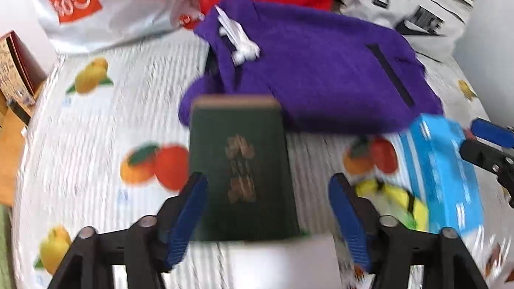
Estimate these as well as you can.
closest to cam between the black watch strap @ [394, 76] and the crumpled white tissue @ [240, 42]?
crumpled white tissue
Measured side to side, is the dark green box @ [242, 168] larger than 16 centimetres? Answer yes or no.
no
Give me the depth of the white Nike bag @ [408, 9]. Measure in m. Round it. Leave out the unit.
0.33
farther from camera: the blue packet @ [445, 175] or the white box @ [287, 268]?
blue packet
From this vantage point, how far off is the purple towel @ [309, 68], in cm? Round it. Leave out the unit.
31
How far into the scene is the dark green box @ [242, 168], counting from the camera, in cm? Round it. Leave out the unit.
16
